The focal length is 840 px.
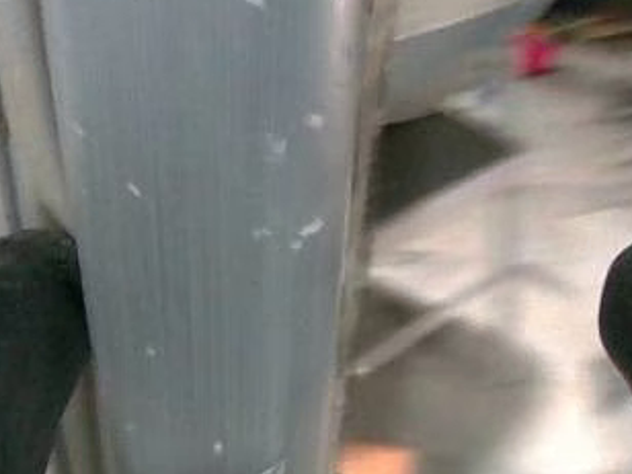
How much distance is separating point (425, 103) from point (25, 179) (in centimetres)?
89.0

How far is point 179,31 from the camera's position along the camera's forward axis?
7.5cm

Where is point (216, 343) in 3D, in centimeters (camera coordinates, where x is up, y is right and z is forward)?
(-1.2, -1.1, 9.4)

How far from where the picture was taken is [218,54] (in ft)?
0.249

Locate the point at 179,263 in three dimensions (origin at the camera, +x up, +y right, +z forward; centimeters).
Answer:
(-0.3, -1.4, 8.9)

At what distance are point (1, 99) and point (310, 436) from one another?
2.21 inches

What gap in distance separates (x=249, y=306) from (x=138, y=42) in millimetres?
31

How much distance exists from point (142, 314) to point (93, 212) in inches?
0.52

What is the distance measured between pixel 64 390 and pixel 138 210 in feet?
0.078

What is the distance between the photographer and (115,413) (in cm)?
10.4

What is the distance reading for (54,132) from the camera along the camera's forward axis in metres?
0.101

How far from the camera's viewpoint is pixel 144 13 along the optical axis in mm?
74

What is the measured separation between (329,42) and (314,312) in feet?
0.108

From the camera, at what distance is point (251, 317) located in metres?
0.092

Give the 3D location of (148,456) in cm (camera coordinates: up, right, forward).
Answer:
(-2.8, -2.1, 10.5)

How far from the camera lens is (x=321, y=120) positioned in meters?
0.082

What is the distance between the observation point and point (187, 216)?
0.280ft

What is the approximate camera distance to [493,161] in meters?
0.957
